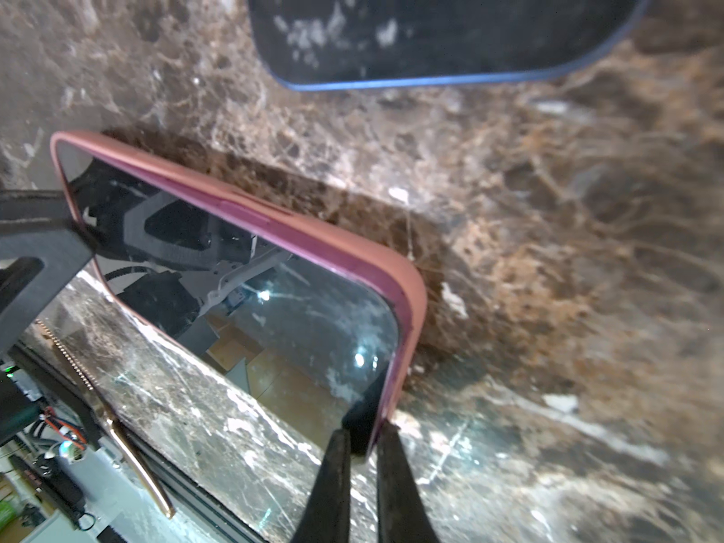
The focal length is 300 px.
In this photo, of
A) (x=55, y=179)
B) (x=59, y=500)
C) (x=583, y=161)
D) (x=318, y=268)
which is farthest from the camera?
(x=59, y=500)

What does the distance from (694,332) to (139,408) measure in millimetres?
309

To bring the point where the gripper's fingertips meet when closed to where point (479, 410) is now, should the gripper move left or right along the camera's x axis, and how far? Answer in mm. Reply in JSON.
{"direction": "right", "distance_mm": 34}

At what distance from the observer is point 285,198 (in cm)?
8.9

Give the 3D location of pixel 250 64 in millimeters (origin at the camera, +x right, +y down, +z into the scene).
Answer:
(-28, -49, 77)

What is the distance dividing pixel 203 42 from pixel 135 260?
79 millimetres

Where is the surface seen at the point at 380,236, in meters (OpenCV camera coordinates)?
(0.005, -0.009, 0.080)

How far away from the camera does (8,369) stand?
1.051ft

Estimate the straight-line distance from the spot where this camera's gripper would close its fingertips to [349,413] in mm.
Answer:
9

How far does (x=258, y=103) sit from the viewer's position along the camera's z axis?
3.18 inches

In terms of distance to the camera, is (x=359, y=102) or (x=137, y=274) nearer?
(x=359, y=102)

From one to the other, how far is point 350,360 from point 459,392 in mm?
34

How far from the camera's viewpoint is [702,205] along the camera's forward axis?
0.165 ft

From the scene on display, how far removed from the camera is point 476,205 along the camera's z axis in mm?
66

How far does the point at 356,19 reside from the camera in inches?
2.19

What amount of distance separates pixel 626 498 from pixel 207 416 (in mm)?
192

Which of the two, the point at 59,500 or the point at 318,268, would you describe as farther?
the point at 59,500

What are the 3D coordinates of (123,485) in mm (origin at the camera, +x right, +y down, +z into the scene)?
(-286, 240, 368)

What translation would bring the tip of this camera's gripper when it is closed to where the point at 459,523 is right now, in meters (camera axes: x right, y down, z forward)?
(0.037, 0.039, 0.019)

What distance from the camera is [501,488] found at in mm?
97

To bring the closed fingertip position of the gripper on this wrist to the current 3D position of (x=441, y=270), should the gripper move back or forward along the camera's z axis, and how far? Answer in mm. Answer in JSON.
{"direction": "back", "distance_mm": 18}

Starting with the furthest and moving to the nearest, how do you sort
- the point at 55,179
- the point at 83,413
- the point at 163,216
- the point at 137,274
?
the point at 83,413 → the point at 55,179 → the point at 137,274 → the point at 163,216

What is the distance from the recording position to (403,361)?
8.1 cm

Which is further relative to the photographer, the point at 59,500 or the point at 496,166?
the point at 59,500

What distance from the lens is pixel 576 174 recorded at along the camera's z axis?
56 millimetres

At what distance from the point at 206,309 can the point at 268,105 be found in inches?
2.67

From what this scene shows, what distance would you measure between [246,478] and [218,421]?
4.5cm
